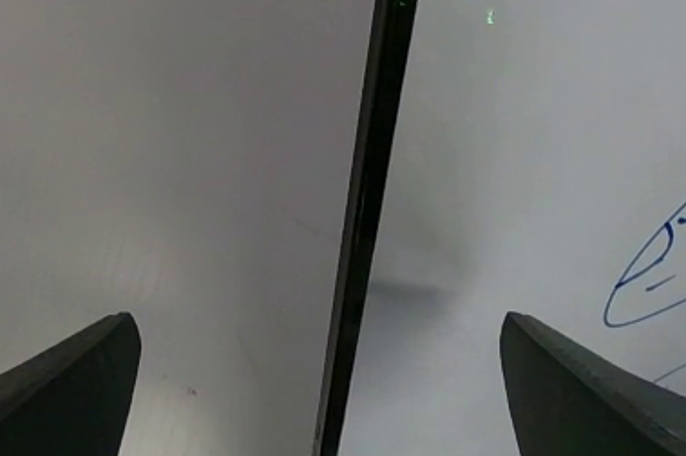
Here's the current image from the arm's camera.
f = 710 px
Locate any board and estimate the distance from the camera (mm).
592,38, 134mm
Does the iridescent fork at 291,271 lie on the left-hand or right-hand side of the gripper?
I can't answer that: there isn't an iridescent fork in the photo.
